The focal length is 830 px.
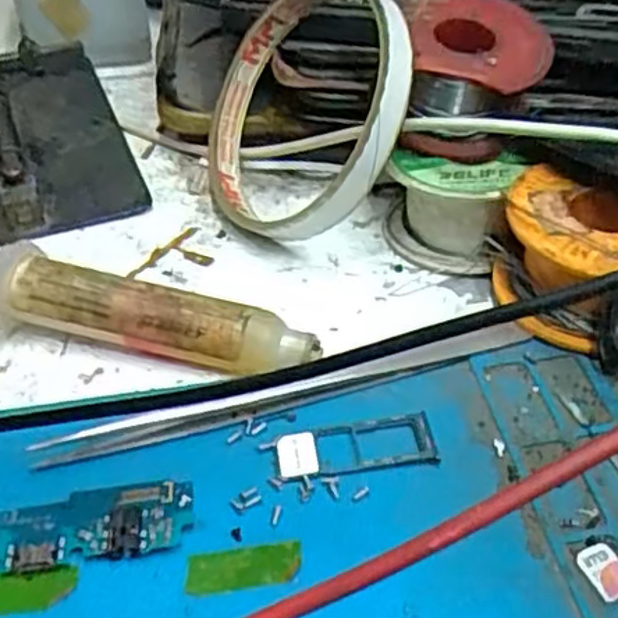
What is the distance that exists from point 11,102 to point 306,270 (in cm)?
15.2

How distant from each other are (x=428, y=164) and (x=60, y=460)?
133mm

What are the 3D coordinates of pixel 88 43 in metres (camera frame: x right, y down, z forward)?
(-0.096, -0.115, 0.370)

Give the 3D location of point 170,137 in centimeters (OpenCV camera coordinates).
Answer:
(-5.1, -6.3, 31.1)

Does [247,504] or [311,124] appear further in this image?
[311,124]

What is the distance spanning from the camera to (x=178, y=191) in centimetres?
29.5

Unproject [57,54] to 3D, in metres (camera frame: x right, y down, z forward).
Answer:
(-0.105, -0.106, 0.356)

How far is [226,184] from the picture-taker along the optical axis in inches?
11.15

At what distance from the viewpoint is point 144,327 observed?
218mm

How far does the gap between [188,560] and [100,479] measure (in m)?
0.030

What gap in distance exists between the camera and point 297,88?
27.7cm

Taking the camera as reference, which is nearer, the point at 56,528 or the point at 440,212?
the point at 56,528

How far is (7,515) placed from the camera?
0.188 metres

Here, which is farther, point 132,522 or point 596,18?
point 596,18

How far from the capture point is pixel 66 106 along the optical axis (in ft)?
1.091

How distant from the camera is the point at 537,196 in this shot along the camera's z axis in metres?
0.227

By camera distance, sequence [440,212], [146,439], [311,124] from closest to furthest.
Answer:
[146,439] → [440,212] → [311,124]

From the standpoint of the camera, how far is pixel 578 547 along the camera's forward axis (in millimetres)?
178

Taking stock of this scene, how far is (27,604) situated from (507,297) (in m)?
0.149

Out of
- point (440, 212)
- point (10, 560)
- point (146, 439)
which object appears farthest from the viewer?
point (440, 212)

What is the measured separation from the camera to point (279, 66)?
28.0 cm

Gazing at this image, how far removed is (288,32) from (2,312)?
0.131 metres
